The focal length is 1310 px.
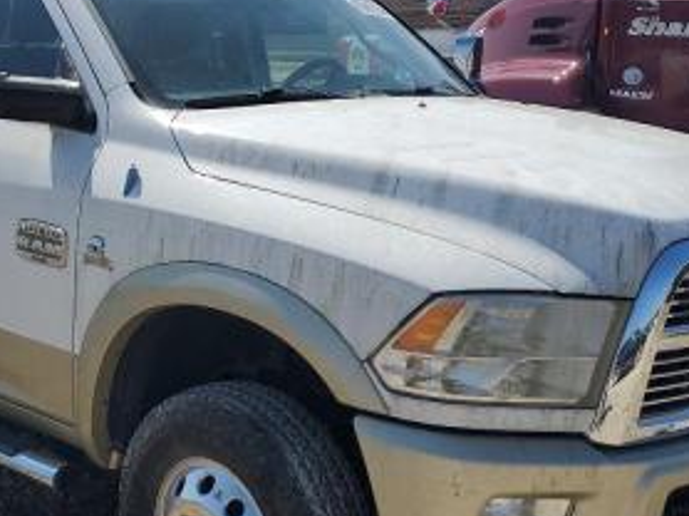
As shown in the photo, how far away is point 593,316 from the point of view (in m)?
2.83

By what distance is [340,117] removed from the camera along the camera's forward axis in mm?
3563

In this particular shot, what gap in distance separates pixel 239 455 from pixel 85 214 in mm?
826

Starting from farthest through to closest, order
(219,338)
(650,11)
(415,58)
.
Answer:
(650,11), (415,58), (219,338)

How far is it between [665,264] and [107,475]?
2410 mm

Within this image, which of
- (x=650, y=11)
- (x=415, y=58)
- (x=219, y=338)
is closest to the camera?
(x=219, y=338)

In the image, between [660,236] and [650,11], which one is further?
[650,11]

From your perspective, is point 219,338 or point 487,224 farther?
point 219,338

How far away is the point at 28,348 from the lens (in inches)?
143

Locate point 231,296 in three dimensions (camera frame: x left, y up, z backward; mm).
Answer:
(267, -91, -3081)

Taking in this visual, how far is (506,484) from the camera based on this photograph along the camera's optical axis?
280cm

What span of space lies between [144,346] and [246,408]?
49 cm

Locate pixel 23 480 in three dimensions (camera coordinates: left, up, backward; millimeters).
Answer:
(1136, -788, -4542)

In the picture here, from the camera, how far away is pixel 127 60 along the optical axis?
364 cm

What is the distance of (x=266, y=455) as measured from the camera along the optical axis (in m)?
3.01

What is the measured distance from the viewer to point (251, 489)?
10.0ft

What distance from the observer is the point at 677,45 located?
8.43 m

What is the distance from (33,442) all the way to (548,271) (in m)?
2.03

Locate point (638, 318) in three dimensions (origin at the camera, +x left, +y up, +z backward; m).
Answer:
(-0.61, -0.13, -2.84)

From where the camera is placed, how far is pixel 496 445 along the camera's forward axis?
283 centimetres

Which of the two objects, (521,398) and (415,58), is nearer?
(521,398)

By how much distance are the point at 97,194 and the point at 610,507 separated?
1.51 metres

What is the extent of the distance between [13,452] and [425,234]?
149 cm
